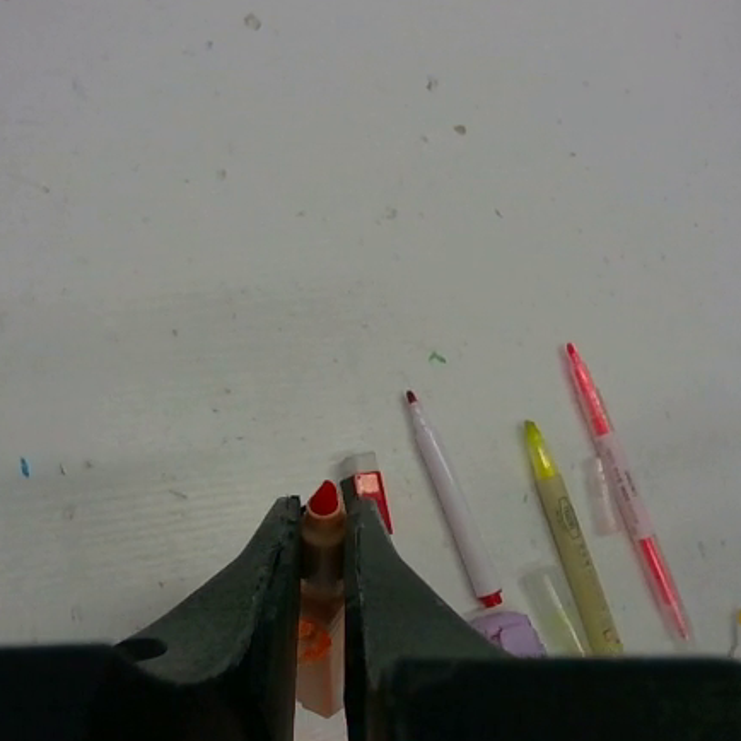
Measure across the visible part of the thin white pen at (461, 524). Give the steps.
Physical size ≈ 8.8 cm
Edges: (408, 391), (494, 605)
Apparent size = √((494 − 408)² + (605 − 391)²) = 231 px
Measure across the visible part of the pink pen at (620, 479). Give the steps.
Physical size ≈ 14.0 cm
Edges: (566, 345), (684, 639)
Apparent size = √((684 − 566)² + (639 − 345)²) = 317 px
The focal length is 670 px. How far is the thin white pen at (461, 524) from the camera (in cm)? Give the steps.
Distance = focal length × physical size ÷ apparent size = 670 × 8.8 ÷ 231 = 25.5 cm
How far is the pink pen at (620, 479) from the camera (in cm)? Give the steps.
Distance = focal length × physical size ÷ apparent size = 670 × 14.0 ÷ 317 = 29.6 cm
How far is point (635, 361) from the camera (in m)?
0.329
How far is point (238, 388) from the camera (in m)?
0.240
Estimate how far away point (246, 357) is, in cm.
24.5
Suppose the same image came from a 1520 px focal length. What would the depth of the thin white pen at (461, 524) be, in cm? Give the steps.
Distance = focal length × physical size ÷ apparent size = 1520 × 8.8 ÷ 231 = 57.9 cm
